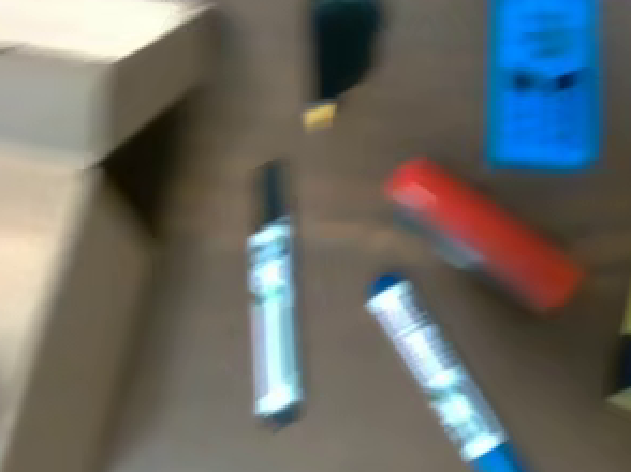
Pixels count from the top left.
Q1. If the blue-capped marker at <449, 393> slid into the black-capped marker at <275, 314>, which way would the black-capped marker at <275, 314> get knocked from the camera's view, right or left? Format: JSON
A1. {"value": "left"}

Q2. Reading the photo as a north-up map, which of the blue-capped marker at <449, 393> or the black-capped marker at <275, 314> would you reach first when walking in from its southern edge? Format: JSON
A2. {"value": "the blue-capped marker"}

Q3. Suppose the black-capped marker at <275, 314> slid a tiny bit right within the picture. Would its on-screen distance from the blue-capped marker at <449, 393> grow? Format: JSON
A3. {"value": "no"}

